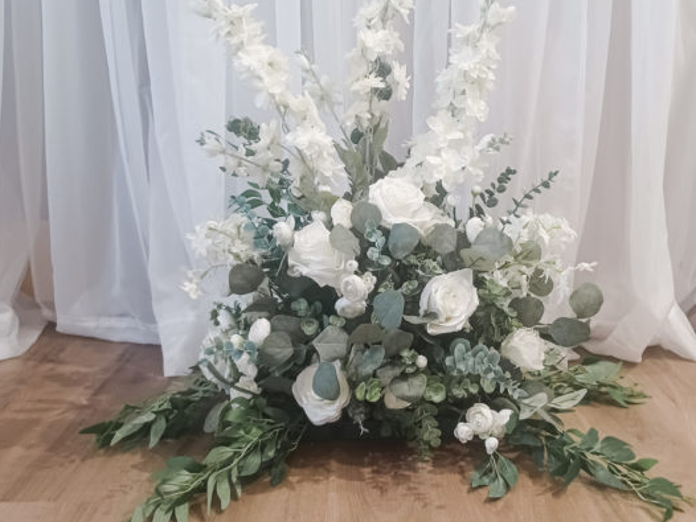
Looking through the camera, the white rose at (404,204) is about 5 ft away.
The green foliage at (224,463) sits 5 ft from the camera.
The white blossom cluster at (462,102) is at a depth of 5 ft.
